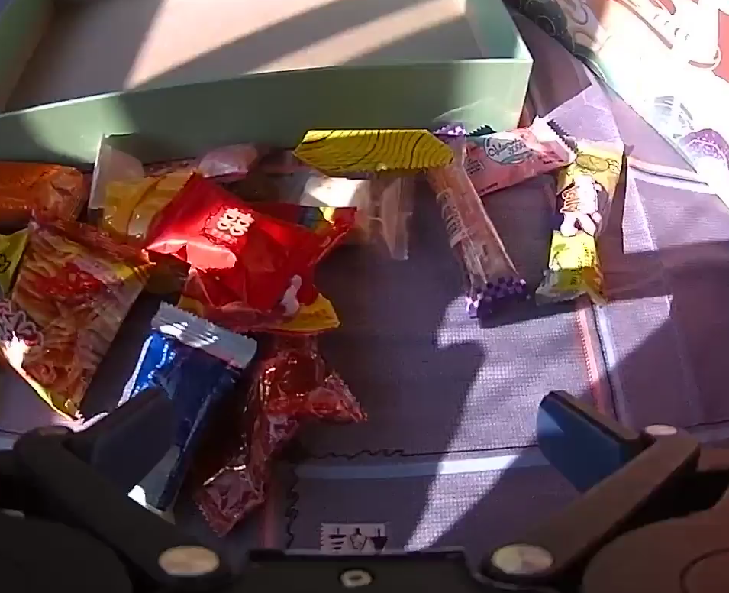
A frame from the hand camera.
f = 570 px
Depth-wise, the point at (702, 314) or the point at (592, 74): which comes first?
The point at (702, 314)
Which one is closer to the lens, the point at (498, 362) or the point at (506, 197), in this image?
The point at (498, 362)
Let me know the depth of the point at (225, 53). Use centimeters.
About 38.0cm
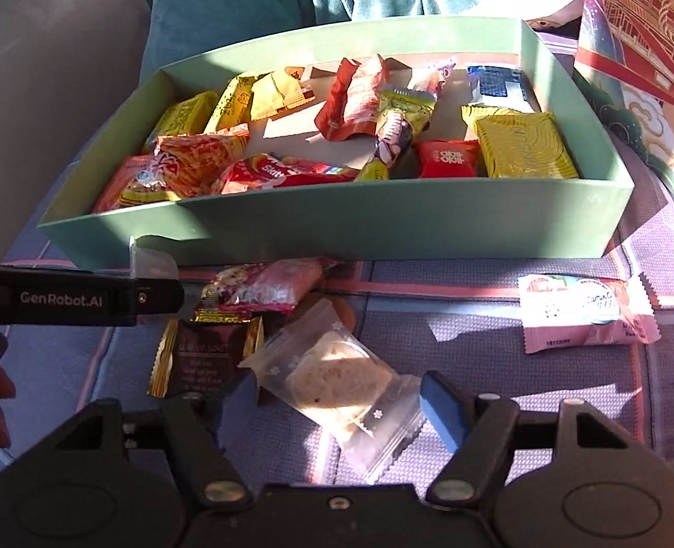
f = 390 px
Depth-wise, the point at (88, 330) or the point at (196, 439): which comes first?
The point at (196, 439)
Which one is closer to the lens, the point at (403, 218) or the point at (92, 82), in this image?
The point at (403, 218)
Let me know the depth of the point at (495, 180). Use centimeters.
About 15.5cm
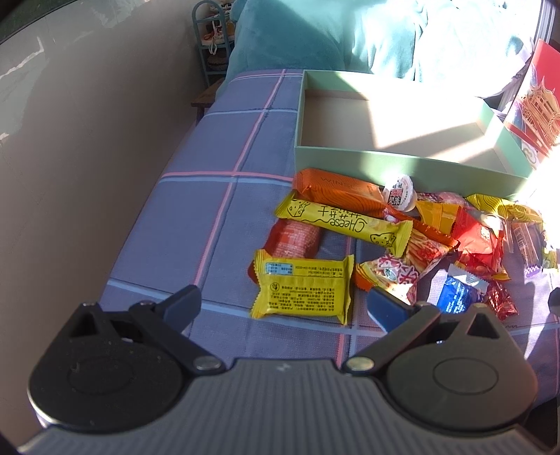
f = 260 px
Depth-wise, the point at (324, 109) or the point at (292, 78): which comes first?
The point at (324, 109)
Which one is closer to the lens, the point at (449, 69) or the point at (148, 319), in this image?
The point at (148, 319)
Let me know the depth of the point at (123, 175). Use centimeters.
About 85.4cm
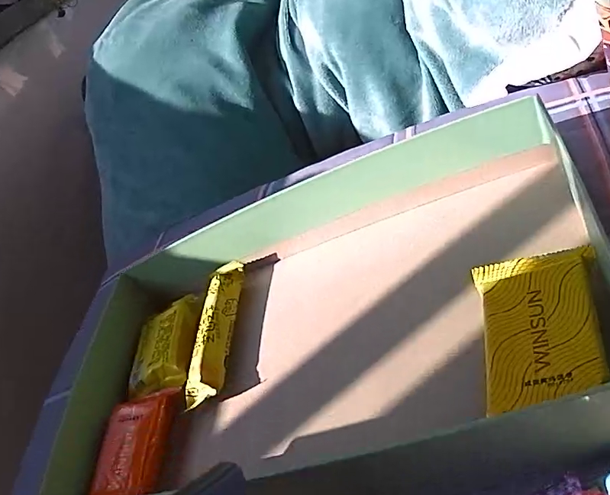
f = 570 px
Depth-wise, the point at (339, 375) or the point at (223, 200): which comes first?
The point at (339, 375)
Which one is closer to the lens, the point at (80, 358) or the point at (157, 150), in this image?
The point at (80, 358)
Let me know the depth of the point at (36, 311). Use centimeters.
About 116.4cm
